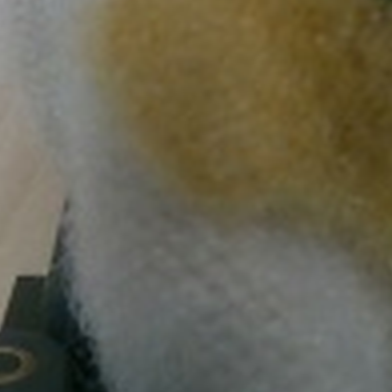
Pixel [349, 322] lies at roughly 6.4 cm from the camera.
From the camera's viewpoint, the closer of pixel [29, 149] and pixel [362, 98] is pixel [362, 98].
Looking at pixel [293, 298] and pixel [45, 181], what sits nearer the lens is pixel [293, 298].
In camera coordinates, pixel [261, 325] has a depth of 6.3 cm.
